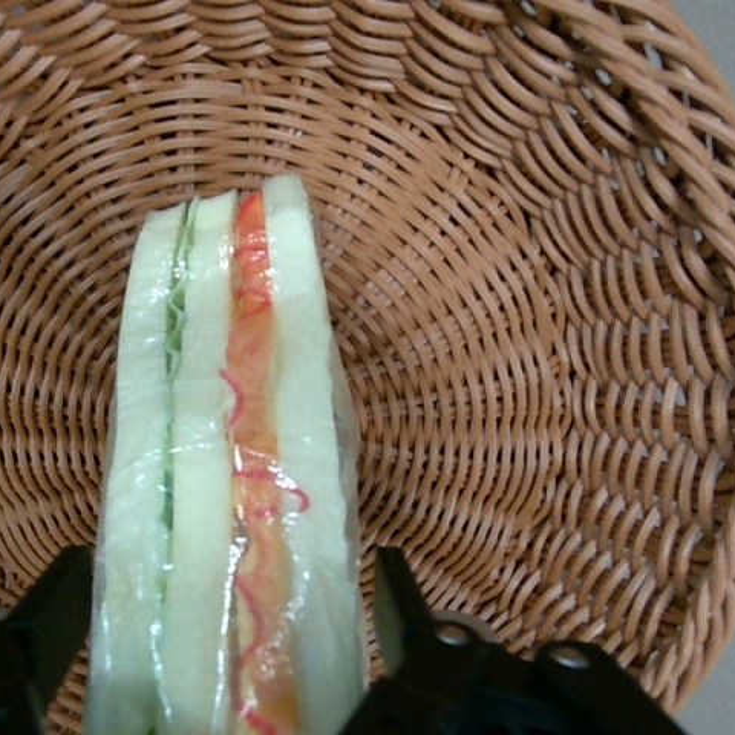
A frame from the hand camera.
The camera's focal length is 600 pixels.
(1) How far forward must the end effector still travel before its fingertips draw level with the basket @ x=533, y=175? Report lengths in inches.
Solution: About 0.7 inches, forward only.
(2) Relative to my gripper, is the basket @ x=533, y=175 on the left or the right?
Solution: The answer is right.
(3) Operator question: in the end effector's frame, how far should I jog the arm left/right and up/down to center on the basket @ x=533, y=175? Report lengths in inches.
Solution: It's 3.2 inches to the right and 4.2 inches up in the gripper's frame.
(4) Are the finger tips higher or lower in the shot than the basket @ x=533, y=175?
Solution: The finger tips are lower in the shot.
